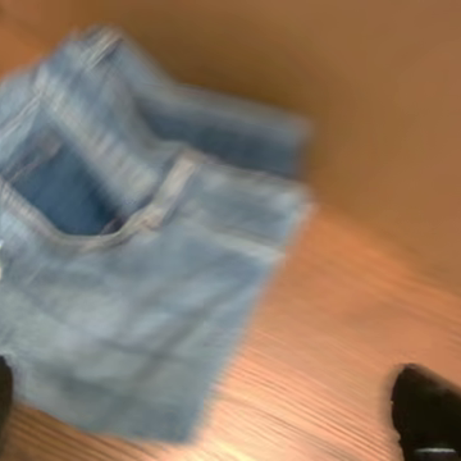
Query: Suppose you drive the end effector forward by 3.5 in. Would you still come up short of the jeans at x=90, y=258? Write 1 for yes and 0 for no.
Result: 1
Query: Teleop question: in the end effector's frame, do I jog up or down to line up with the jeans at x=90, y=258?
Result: Down
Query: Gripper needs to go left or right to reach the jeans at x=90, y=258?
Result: Left
